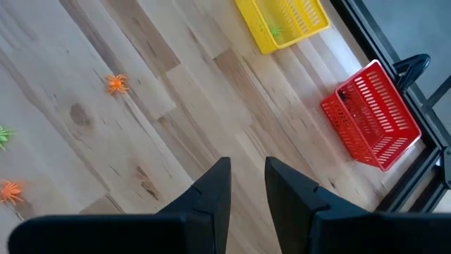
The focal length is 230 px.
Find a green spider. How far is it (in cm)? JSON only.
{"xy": [5, 132], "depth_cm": 26.4}
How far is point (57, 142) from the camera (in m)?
0.28
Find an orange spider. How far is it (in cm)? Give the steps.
Pixel: (11, 190)
Endpoints: (11, 201), (12, 182)
Size in the image = √((12 − 11)² + (201 − 182)²) = 19 px
Real size ≈ 2.1 cm
Depth = focal length × real size ÷ size in the image = 230 × 2.1 ÷ 19 = 25.4 cm
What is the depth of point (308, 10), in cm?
37.5
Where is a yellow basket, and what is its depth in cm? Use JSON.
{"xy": [284, 21], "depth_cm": 40.3}
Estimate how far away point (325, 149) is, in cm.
39.2
